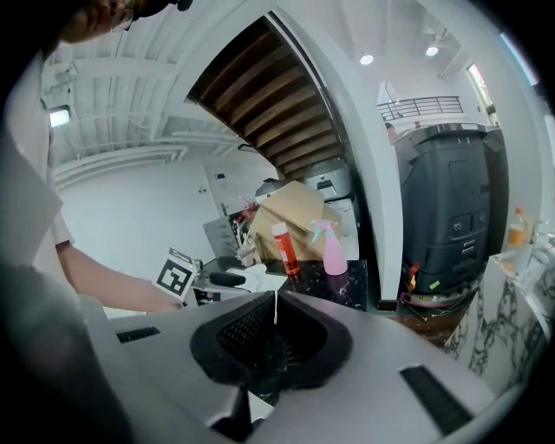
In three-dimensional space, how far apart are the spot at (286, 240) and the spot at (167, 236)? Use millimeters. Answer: Approximately 2384 millimeters.
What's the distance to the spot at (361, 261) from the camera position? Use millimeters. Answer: Around 447 millimeters.
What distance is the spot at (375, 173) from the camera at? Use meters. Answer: It's about 0.518 meters away.
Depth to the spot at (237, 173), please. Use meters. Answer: The spot at (237, 173) sits about 3.196 meters away.
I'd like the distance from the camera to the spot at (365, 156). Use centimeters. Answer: Looks like 67.0 centimeters.
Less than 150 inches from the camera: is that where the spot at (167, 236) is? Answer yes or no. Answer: Yes.
